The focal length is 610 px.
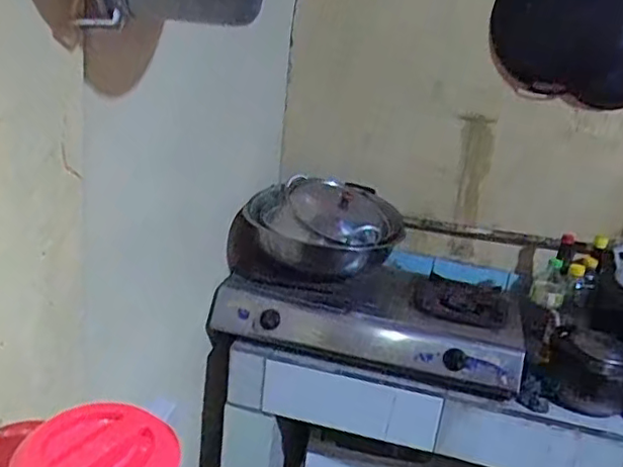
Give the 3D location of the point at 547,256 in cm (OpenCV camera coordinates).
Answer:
(65.0, 6.3, 169.1)

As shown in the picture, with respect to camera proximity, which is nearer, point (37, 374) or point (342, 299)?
point (37, 374)

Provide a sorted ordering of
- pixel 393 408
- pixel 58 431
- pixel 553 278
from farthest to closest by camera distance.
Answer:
pixel 553 278, pixel 393 408, pixel 58 431

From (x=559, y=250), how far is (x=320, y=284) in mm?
727

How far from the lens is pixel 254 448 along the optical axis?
1505mm

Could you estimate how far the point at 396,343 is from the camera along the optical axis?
1.426m

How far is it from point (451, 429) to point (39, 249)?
3.112ft

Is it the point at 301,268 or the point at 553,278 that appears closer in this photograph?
the point at 301,268

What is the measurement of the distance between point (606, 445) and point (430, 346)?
16.54 inches

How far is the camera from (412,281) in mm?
1597

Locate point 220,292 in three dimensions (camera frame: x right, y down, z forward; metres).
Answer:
(-0.218, 0.143, 1.481)

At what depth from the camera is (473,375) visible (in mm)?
1354

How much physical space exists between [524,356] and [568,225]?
1.447 meters

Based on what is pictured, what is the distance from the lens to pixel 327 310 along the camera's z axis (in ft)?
4.802

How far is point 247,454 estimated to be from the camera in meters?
1.515

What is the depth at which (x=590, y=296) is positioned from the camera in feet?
5.017

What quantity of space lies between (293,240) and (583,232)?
1.670m

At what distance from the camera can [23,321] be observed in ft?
2.675

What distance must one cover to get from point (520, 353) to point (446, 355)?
0.550ft

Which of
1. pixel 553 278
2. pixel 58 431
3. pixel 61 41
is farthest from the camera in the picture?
pixel 553 278

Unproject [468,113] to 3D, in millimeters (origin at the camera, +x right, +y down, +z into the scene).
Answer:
(528, -402, 2064)

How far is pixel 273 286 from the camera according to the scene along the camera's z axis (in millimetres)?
1462
